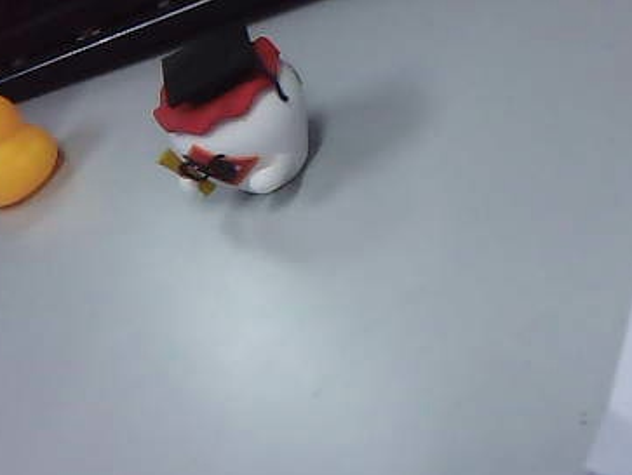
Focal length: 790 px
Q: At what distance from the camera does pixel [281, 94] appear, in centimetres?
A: Roughly 28.5 cm.
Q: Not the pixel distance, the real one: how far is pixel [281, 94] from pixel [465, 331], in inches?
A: roughly 4.4 in
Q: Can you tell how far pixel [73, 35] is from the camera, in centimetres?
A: Pixel [73, 35] sits about 45.0 cm away.
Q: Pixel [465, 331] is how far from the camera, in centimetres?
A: About 22.9 cm from the camera.
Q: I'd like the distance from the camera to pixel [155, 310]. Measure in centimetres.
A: 30.1 cm or so.
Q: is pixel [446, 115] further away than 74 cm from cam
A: No.
